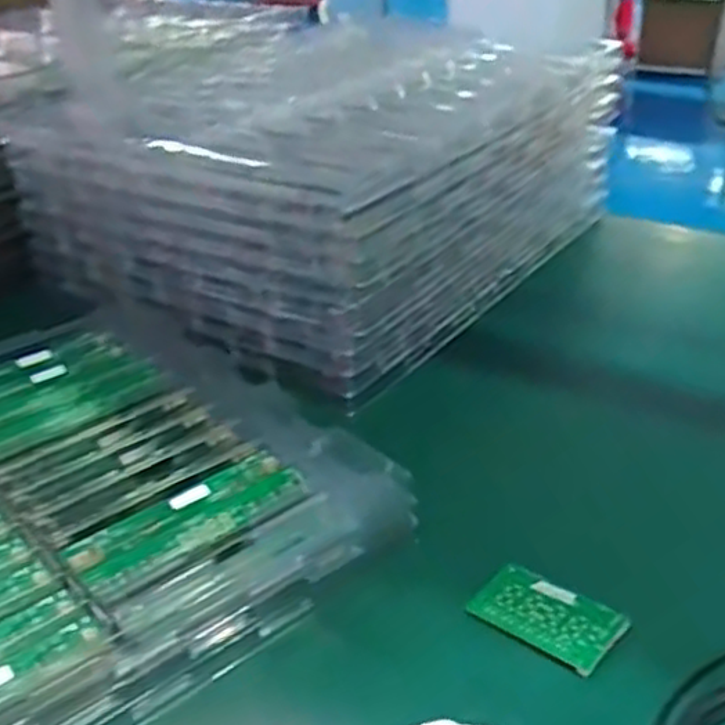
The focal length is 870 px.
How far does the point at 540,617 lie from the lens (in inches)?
24.04

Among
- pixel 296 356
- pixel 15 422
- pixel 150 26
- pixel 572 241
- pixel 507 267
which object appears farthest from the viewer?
pixel 150 26

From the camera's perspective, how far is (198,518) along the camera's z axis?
66.6 centimetres

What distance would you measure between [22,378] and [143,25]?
793 millimetres

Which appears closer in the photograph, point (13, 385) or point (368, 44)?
point (13, 385)

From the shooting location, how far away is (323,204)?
79.1cm

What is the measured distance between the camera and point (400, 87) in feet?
3.66

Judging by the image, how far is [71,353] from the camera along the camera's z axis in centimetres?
88.1

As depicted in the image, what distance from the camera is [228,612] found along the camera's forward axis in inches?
23.78

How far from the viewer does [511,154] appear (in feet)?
3.30

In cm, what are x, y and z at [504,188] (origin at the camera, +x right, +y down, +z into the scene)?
(16.6, -20.0, 102.5)

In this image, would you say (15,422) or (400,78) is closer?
(15,422)

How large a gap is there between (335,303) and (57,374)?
267mm

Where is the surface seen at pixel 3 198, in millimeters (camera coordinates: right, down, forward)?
(-399, -180, 1053)

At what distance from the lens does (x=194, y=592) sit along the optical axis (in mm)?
601

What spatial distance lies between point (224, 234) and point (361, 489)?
31.2 cm

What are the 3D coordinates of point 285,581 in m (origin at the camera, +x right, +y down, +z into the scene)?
(-0.055, 0.158, 0.625)

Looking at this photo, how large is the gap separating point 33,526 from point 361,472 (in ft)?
0.81

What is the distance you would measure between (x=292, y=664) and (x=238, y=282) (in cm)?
41.3

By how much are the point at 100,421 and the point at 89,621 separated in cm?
24.5

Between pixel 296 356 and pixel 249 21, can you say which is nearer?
pixel 296 356

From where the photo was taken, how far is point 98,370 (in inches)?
33.52

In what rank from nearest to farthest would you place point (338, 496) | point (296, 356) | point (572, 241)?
point (338, 496), point (296, 356), point (572, 241)
